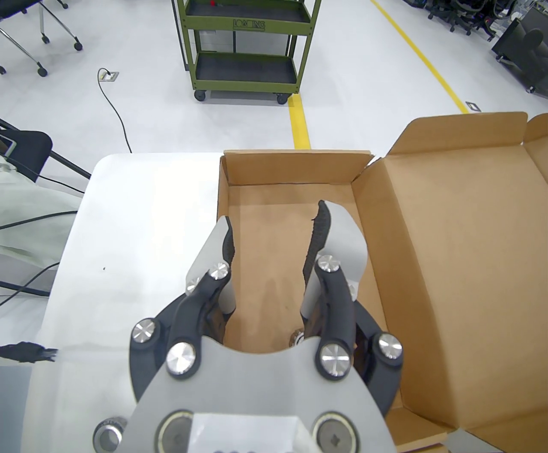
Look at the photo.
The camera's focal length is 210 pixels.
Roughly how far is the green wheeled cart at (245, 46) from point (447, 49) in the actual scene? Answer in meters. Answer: Estimated: 2.210 m.
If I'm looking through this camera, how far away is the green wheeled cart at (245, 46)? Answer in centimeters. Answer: 125.9 cm or so.
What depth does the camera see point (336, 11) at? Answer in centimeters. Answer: Depth: 199.6 cm.
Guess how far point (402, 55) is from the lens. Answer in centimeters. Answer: Point (402, 55) sits about 171.2 cm away.
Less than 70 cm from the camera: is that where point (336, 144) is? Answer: no
